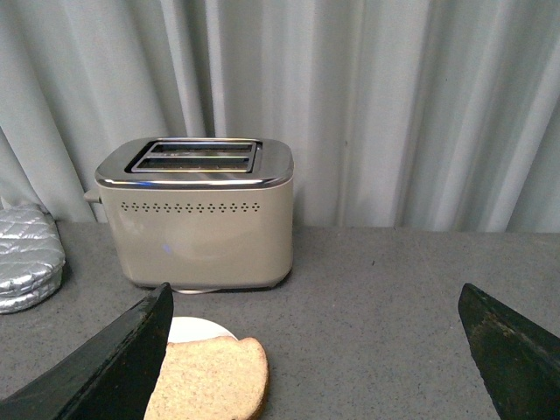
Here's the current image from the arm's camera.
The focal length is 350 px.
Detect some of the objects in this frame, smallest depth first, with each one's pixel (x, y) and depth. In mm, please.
bread slice: [225, 378], 361 mm
beige toaster: [186, 213], 427 mm
white plate: [183, 329], 436 mm
silver quilted oven mitt: [32, 258], 505 mm
gray curtain: [420, 114], 584 mm

